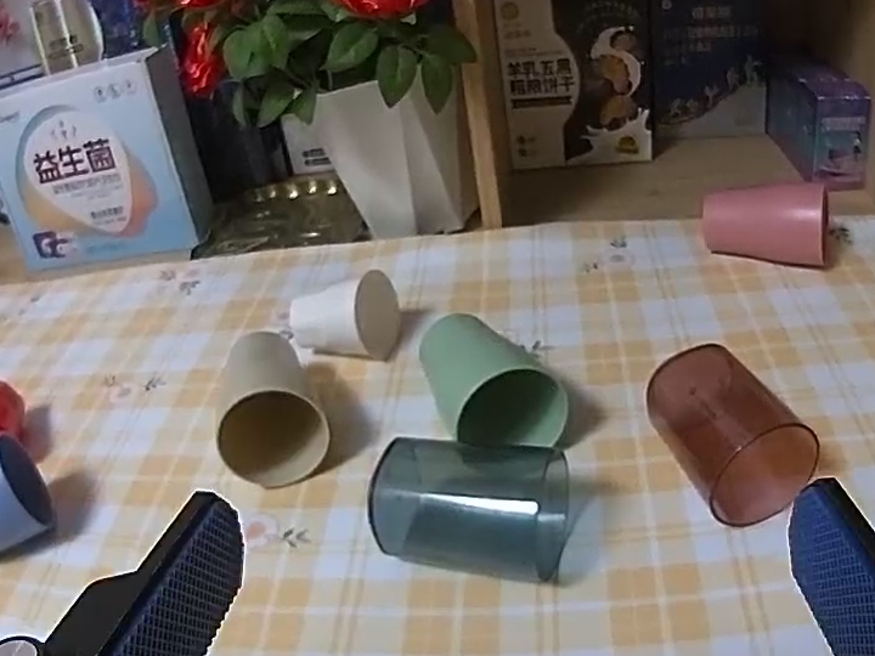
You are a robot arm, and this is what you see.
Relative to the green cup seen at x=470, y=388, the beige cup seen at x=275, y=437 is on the left in the image.
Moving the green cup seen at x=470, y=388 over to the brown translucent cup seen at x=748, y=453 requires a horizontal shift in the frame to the right.
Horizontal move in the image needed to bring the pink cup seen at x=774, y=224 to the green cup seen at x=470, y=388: left.
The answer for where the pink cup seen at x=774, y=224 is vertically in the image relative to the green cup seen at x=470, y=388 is up.
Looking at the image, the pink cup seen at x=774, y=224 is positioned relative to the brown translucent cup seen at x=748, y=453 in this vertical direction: up.
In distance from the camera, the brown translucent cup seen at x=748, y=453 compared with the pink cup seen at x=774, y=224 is closer.
